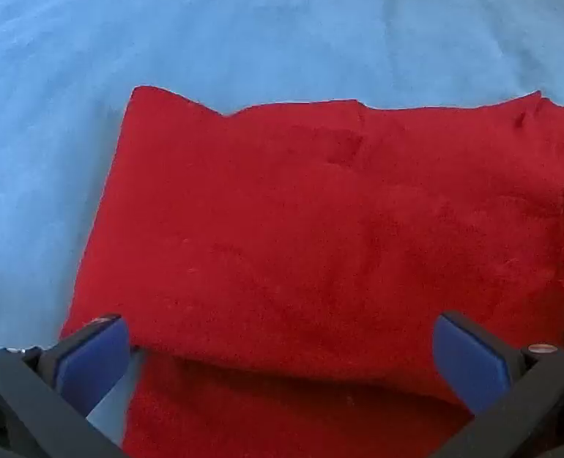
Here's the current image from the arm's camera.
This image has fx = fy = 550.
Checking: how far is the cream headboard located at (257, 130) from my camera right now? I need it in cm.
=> can't see any cream headboard
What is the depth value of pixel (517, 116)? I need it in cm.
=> 32.5
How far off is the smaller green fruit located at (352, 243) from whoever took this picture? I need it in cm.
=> can't see any smaller green fruit
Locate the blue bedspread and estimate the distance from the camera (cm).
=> (214, 11), 41.0 cm
